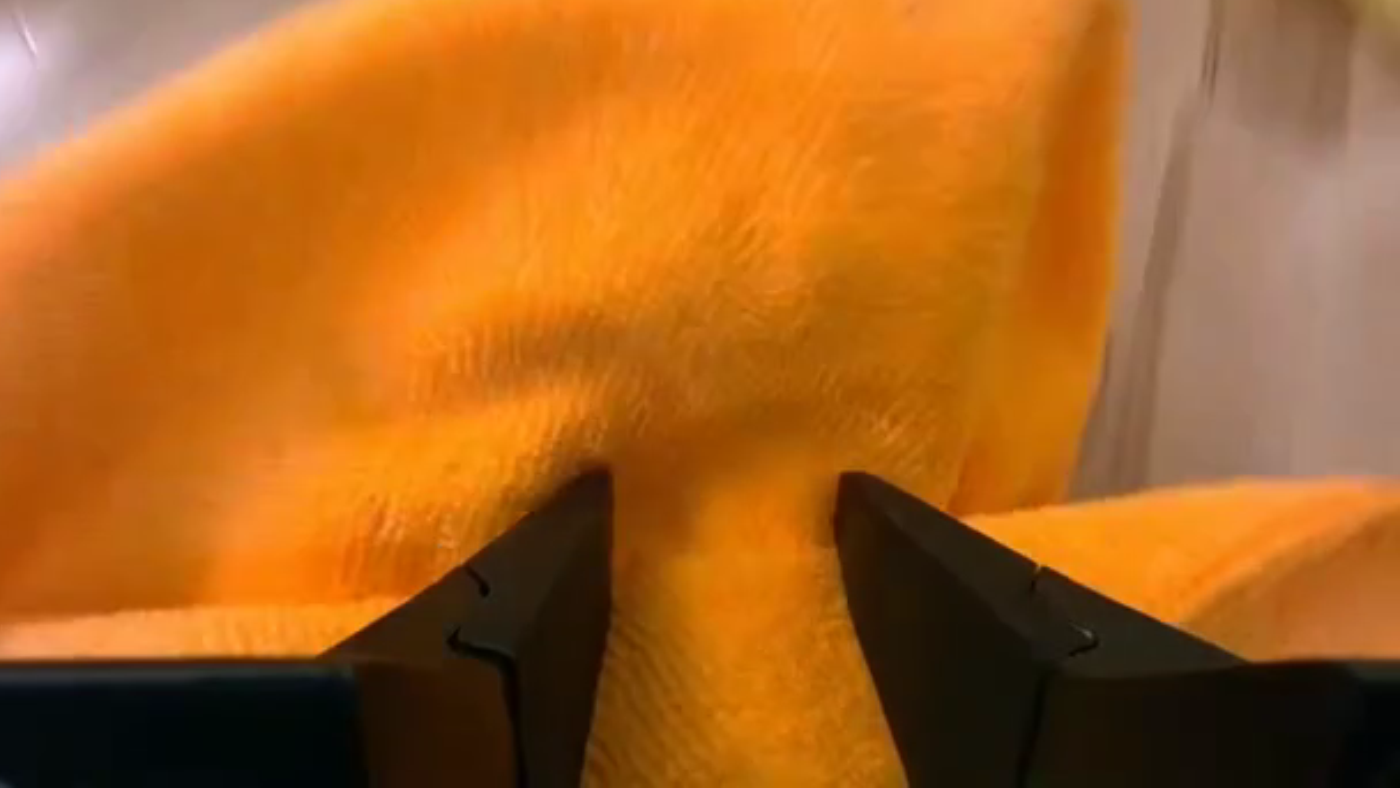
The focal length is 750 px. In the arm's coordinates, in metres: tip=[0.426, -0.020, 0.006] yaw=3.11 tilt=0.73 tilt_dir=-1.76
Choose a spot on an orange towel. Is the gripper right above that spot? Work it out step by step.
Orange towel: at (655, 215)
Spot straight below the gripper: (729, 517)
Offset right in the picture ≈ -0.013 m
Offset up in the picture ≈ 0.046 m
Picture right, in the arm's axes = (cos(yaw), sin(yaw)) = (cos(3.11), sin(3.11)) = (-1.000, 0.032)
Picture up, in the arm's axes = (-sin(yaw), cos(yaw)) = (-0.032, -1.000)
Move = offset right × picture right + offset up × picture up = -0.013 × (-1.000, 0.032) + 0.046 × (-0.032, -1.000) = (0.012, -0.046) m
Target = tip + move = (0.426, -0.020) + (0.012, -0.046) = (0.438, -0.066) m
Length of the move = √(0.012² + (-0.046)²) = 0.048 m
Lined up (within 0.02 m)? 0.048 ≥ 0.02, so no
